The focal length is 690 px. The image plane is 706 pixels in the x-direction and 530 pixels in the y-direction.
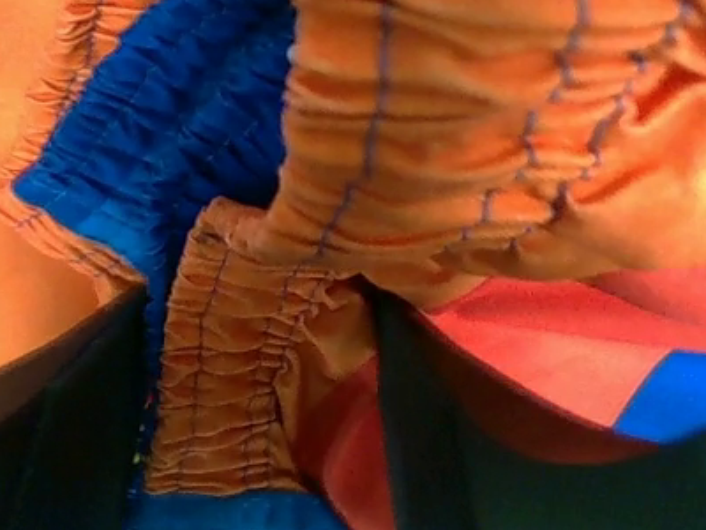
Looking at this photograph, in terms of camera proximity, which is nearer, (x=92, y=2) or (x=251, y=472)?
(x=92, y=2)

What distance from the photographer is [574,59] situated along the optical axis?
90 mm

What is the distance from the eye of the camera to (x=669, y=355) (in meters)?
0.13

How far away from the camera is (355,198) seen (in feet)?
0.33

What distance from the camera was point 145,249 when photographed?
4.52 inches

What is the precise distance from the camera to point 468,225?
10.3cm

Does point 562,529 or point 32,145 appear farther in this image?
point 32,145

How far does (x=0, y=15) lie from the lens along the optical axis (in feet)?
0.38

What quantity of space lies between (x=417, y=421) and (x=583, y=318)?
0.162 ft

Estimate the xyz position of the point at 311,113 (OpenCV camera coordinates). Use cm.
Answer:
(-0.6, -2.1, 9.3)

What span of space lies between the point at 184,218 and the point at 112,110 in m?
0.02

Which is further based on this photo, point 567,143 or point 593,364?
point 593,364

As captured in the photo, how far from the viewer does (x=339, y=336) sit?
0.13 m

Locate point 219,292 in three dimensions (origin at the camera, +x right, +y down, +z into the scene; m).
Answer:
(-0.022, 0.005, 0.115)

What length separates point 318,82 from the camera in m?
0.09

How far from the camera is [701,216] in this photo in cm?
10.3

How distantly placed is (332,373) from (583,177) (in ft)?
0.19

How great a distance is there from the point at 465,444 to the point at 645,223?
1.92 inches

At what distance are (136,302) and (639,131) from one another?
87 mm

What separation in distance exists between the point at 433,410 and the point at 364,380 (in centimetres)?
4.8

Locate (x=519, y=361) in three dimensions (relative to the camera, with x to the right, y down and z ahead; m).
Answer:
(0.030, 0.018, 0.132)

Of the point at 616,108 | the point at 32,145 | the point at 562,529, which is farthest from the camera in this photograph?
the point at 32,145

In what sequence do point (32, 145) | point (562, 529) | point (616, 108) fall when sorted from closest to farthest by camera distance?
point (562, 529) < point (616, 108) < point (32, 145)
